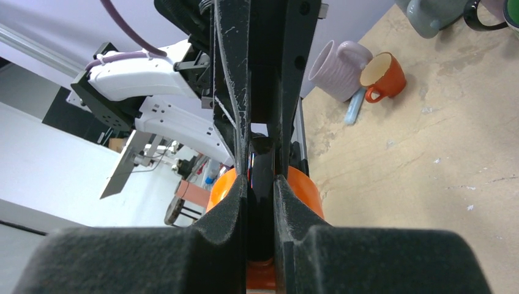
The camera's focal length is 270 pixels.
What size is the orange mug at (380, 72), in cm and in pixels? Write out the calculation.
True span ≈ 7.0 cm
Edges: (375, 57), (388, 96)
Span in pixels = √((388 − 375)² + (96 − 57)²) = 41 px
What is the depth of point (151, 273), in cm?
3.1
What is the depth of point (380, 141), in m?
0.426
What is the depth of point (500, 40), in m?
0.330
